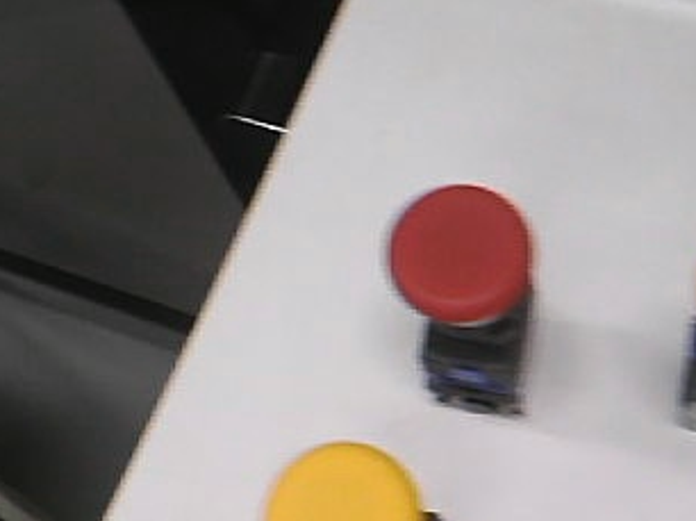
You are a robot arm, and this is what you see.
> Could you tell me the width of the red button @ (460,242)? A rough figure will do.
35 mm
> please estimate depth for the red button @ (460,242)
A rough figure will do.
279 mm
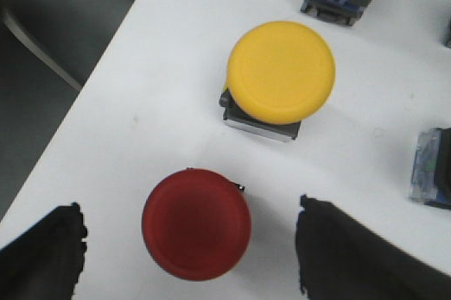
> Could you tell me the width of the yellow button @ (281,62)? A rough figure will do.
37 mm
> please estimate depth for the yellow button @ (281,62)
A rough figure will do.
151 mm
